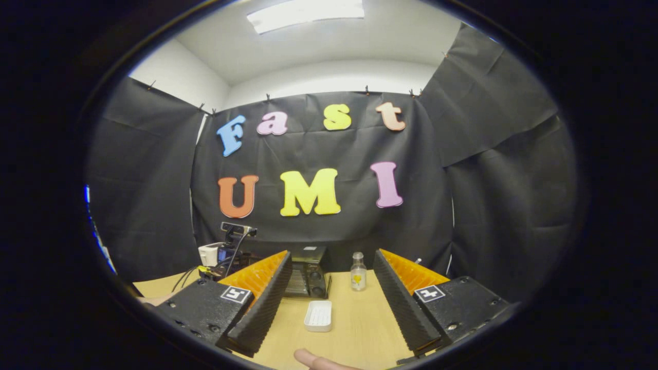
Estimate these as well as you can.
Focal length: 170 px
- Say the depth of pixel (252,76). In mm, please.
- 1763 mm
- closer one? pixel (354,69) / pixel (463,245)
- pixel (463,245)
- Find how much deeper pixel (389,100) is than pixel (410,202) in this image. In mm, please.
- 165 mm
